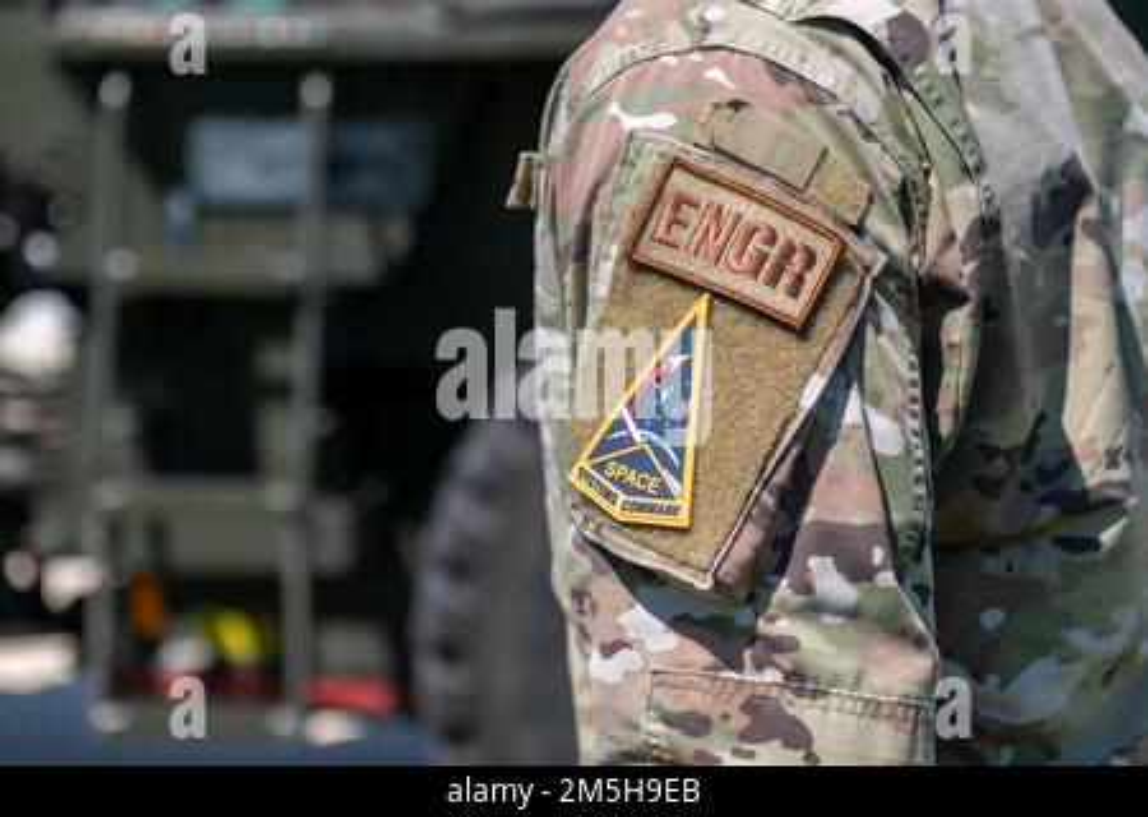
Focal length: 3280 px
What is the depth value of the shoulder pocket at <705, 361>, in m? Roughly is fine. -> 1.17
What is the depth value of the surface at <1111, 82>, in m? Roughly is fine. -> 1.32
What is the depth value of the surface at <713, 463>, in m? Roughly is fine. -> 1.17
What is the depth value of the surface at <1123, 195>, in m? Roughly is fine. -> 1.31
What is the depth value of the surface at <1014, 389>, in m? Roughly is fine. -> 1.24
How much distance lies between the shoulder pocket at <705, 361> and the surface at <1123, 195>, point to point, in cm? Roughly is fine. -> 24
